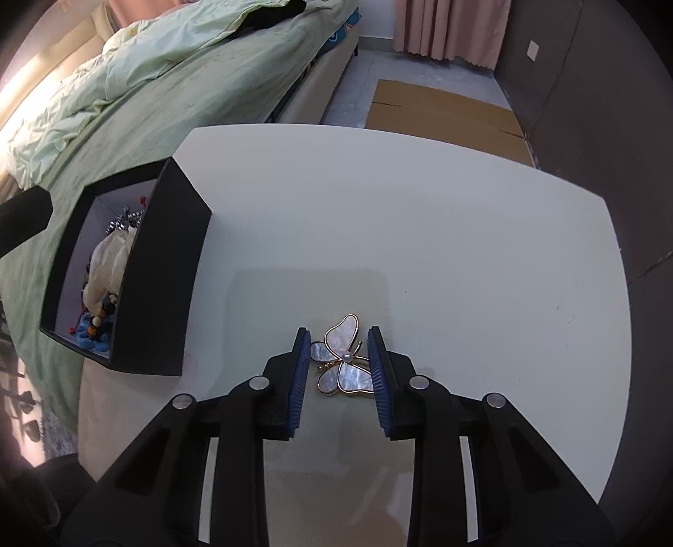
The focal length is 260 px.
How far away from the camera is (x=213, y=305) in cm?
14.5

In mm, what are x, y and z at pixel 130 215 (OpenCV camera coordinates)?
(-154, -41, 144)

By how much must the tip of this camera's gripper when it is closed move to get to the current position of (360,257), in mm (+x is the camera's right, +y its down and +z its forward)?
(12, -44, 21)

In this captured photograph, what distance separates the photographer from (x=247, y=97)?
316 mm

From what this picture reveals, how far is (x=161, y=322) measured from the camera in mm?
115

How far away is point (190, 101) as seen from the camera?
0.262 meters

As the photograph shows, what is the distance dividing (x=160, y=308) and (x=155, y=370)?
1.35 inches

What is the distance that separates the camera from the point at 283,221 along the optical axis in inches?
6.44

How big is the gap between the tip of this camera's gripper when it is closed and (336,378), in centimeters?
2.0

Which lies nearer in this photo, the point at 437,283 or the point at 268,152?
the point at 437,283

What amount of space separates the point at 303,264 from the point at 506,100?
1.487 meters

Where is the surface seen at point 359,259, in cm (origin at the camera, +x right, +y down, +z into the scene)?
(1.3, -0.6, 15.0)

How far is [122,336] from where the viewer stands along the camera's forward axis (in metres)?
0.084

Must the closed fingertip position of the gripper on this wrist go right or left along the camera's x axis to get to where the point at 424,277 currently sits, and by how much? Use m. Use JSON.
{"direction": "right", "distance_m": 0.049}

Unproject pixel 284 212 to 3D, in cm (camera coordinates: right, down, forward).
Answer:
(-3.5, -3.8, 16.6)

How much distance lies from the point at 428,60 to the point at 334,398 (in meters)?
1.715

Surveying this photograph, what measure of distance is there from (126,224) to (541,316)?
0.947 ft

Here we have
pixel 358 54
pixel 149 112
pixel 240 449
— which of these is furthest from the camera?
pixel 358 54

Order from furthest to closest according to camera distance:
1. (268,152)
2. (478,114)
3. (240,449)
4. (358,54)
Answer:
1. (358,54)
2. (478,114)
3. (268,152)
4. (240,449)

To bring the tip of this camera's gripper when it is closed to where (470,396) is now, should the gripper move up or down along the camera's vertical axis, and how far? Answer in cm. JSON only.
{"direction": "down", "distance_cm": 3.2}

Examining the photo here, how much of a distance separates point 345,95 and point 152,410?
3.922 ft

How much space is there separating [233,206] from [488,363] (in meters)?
0.194

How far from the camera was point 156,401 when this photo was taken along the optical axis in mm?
121

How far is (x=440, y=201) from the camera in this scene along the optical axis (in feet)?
0.532

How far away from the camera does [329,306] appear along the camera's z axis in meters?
0.141

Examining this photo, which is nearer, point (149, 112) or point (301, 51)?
point (149, 112)

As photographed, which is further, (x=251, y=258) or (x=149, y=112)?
(x=149, y=112)
